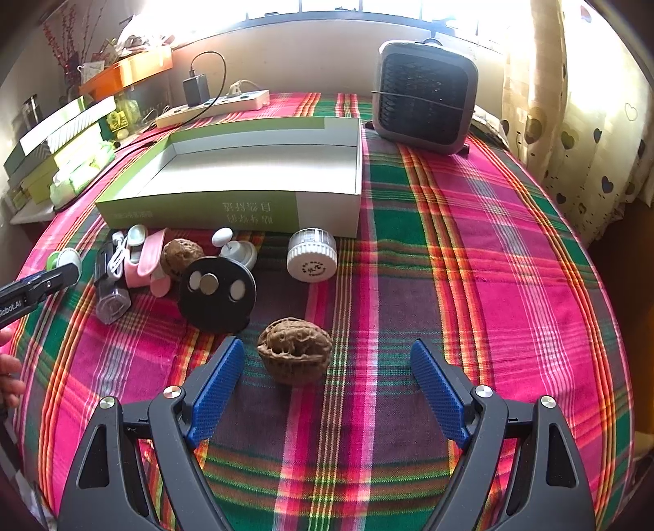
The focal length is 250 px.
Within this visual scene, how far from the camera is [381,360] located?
11.6cm

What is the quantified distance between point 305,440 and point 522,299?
6.31 inches

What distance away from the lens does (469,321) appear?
0.416ft

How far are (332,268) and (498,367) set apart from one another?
0.359 feet

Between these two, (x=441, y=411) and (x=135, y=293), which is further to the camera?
(x=135, y=293)

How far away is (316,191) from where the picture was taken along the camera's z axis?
5.44 inches

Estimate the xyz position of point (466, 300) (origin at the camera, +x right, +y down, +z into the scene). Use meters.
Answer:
(0.085, 0.016, 0.135)

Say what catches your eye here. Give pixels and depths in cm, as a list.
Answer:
- walnut (294, 350): 9.6 cm

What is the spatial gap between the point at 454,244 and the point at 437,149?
15.2 centimetres

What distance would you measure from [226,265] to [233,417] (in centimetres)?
7.6

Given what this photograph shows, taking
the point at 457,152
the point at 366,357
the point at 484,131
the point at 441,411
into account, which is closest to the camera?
the point at 441,411

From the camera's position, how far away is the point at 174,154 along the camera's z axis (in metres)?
0.260

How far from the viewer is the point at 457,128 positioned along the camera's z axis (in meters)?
0.211

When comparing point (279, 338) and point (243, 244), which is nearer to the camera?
point (279, 338)

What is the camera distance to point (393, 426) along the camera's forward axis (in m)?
0.096

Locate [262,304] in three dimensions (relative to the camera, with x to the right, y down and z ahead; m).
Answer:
(-0.035, 0.017, 0.136)

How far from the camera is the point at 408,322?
0.128 metres

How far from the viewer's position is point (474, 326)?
125 mm
